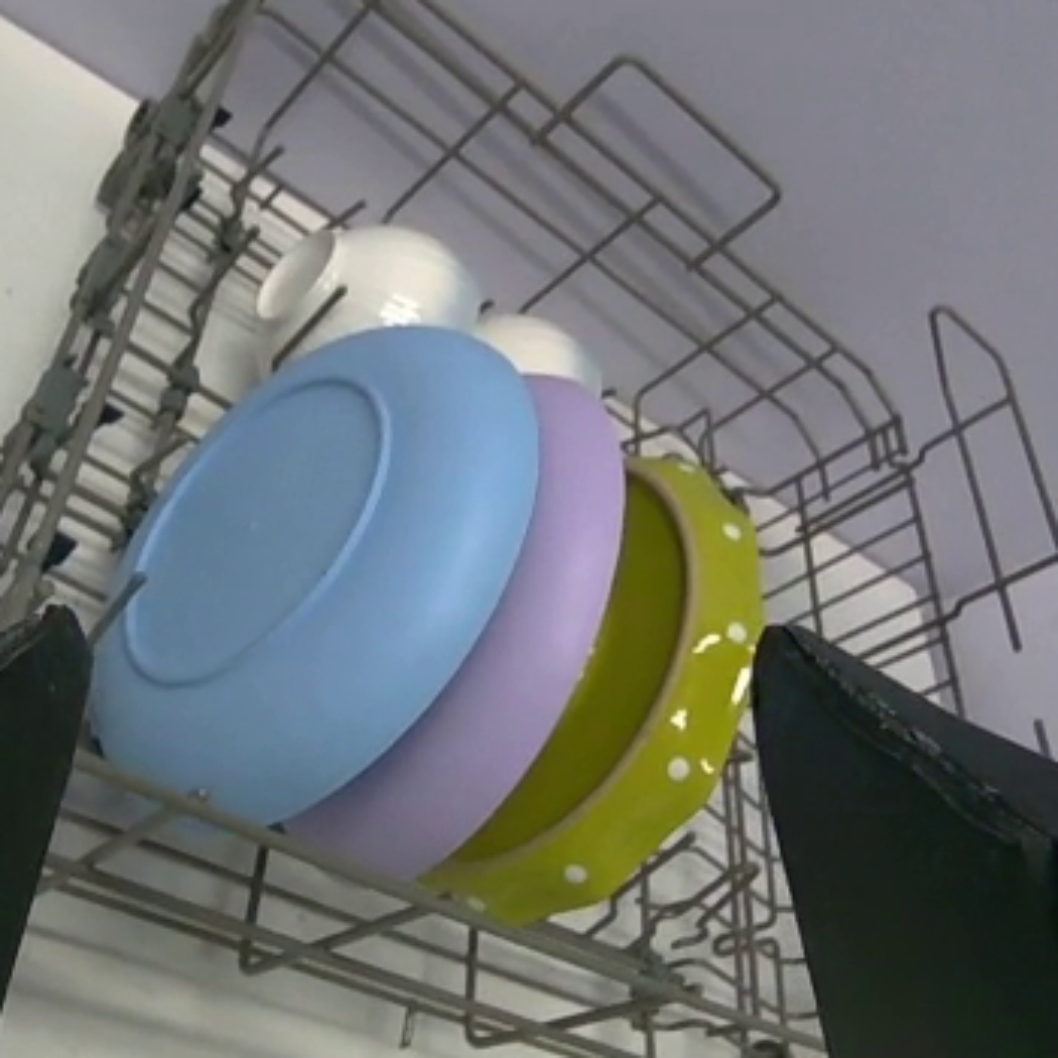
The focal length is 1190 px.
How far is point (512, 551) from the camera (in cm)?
33.5
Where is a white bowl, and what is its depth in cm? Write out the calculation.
Location: (400, 279)
Edge pixels: (257, 304), (465, 266)
Apparent size = √((465 − 257)² + (304 − 266)²) = 211 px
Physical size ≈ 9.8 cm
Distance from the camera = focal length × physical size ÷ apparent size = 1190 × 9.8 ÷ 211 = 55.3 cm
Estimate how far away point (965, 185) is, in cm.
69.3
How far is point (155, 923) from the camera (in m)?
0.455
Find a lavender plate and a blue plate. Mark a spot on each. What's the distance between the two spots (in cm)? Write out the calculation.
Lavender plate: at (427, 793), depth ≈ 31.9 cm
Blue plate: at (327, 557), depth ≈ 34.2 cm
Offset across the image ≈ 6.9 cm
Depth offset = 34.2 − 31.9 = 2.3 cm
Distance = √(offset across the image² + depth offset²) = √(6.9² + 2.3²) = 7.3 cm
